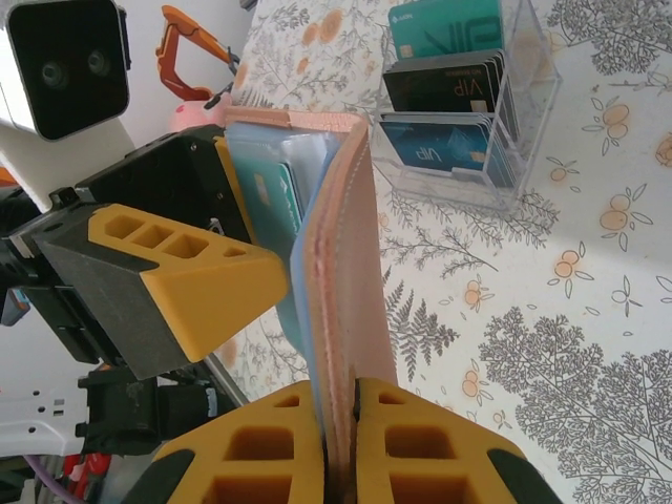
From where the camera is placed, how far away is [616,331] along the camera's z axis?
21.5 centimetres

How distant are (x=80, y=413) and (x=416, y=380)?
335 millimetres

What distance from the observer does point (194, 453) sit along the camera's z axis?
0.062m

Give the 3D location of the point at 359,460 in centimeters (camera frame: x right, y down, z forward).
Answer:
(0.3, 3.0, 6.0)

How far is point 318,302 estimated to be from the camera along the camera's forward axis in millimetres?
64

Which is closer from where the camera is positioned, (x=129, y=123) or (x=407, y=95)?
(x=407, y=95)

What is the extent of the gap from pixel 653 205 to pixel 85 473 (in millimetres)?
1011

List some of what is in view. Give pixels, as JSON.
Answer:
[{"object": "clear rack", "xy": [525, 137]}]

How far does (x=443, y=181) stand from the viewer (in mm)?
310

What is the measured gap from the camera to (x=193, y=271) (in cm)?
11.7

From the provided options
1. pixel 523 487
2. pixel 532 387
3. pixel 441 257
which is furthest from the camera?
pixel 441 257

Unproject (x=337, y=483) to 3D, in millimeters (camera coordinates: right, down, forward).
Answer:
(0, 37, 66)

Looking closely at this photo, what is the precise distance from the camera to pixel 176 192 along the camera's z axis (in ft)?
0.603

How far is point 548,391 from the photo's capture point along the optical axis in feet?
0.772

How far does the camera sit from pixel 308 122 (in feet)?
0.414

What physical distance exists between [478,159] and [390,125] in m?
0.070

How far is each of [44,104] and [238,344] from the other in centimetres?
40.0

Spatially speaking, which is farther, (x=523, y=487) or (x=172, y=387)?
(x=172, y=387)
